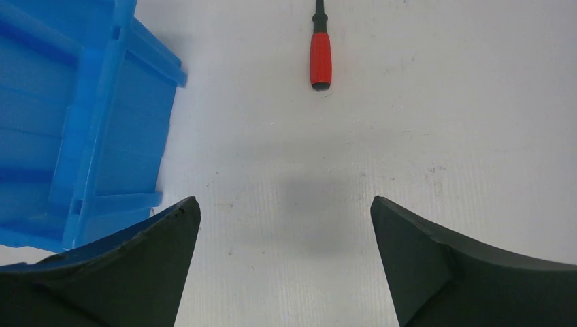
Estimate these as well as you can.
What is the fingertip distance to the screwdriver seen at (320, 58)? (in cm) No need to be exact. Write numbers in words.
Nineteen centimetres
